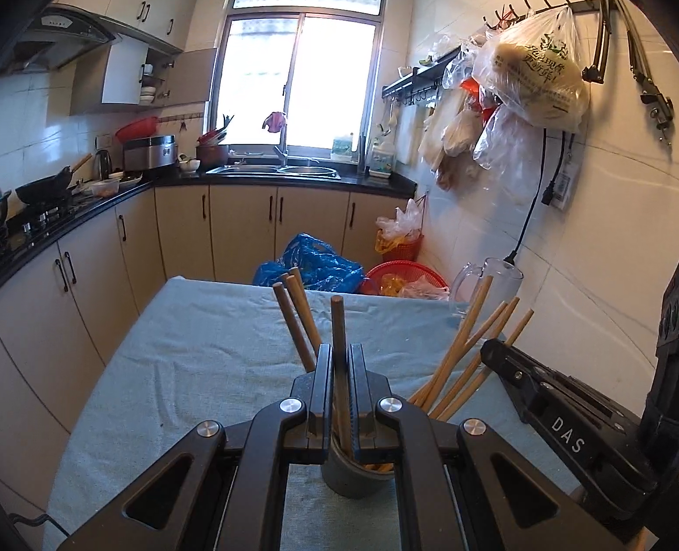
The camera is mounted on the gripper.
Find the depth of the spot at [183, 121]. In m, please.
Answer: 1.444 meters
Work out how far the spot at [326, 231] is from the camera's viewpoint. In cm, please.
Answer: 141.2 centimeters
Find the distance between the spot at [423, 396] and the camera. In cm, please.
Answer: 19.6 centimeters
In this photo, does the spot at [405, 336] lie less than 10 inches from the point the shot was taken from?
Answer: No
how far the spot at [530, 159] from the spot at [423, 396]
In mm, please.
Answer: 634 millimeters
